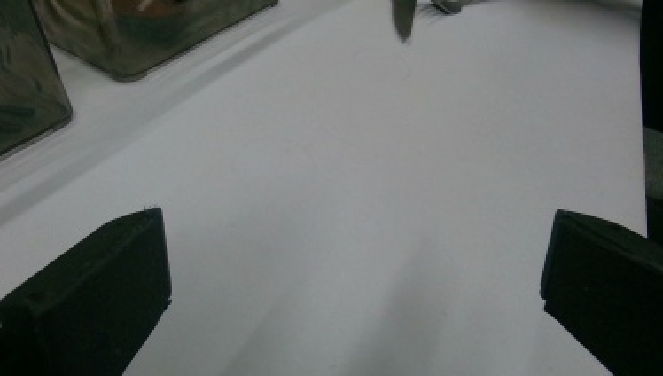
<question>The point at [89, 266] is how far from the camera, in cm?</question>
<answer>It's about 6.1 cm away.</answer>
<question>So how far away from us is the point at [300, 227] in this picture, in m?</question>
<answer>Estimated at 0.164 m.</answer>
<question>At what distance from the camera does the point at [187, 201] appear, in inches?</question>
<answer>It's about 6.4 in away.</answer>
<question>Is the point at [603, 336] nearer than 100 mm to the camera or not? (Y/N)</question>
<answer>Y</answer>
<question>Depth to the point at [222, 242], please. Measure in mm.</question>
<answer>153 mm, roughly.</answer>
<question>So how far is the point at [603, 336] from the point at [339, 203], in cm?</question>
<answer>Straight line: 11.7 cm.</answer>
